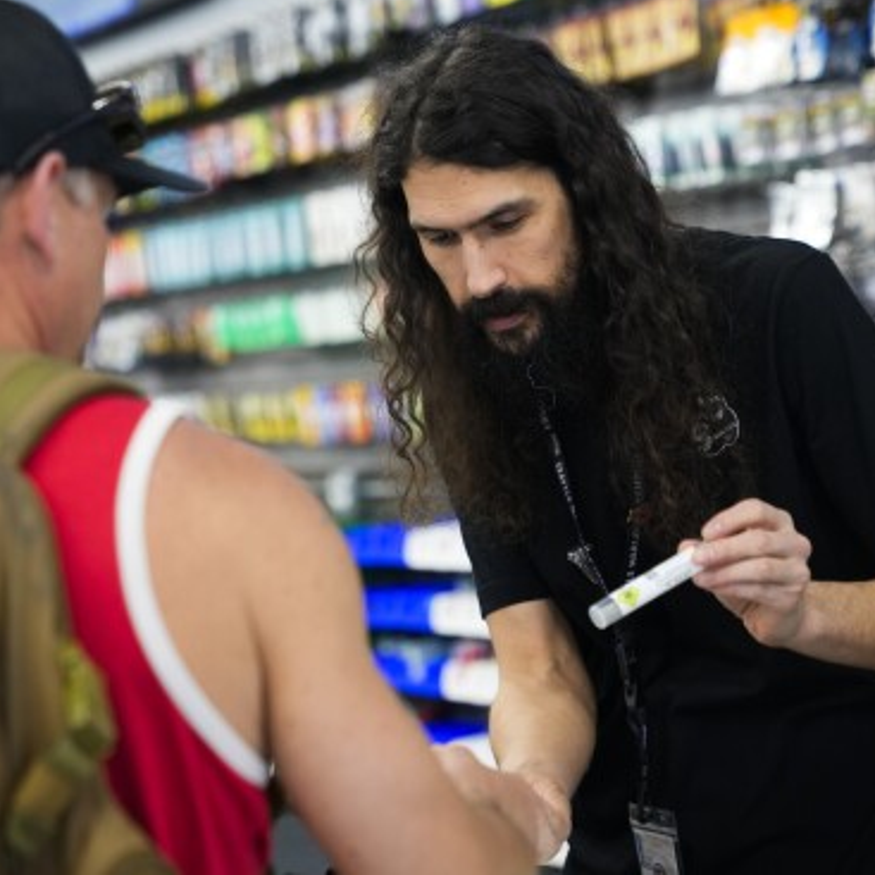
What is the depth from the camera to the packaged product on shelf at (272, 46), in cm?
571.5
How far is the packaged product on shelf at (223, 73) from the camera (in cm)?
599.2
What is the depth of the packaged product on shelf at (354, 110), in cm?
541.4
